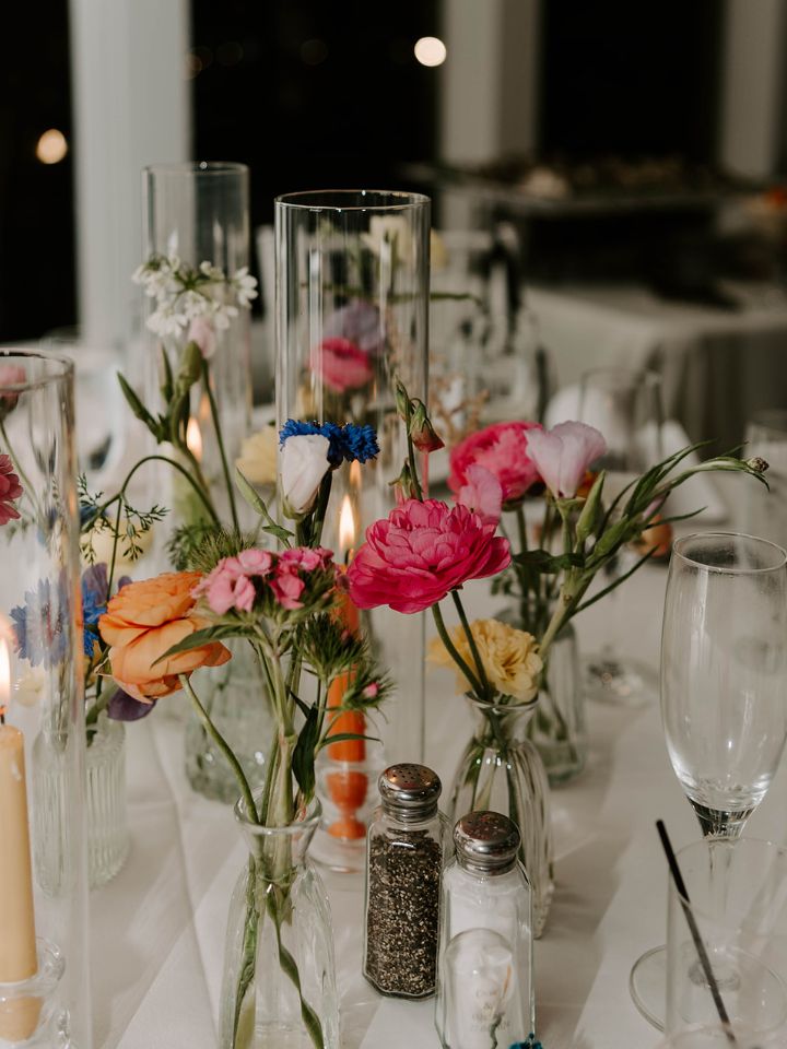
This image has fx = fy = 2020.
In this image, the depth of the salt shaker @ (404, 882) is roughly 884 mm.
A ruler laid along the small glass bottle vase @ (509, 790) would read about 110 mm.
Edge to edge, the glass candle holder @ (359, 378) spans 69 mm.
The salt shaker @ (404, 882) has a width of 32 mm.
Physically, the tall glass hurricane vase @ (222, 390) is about 359 mm in length.
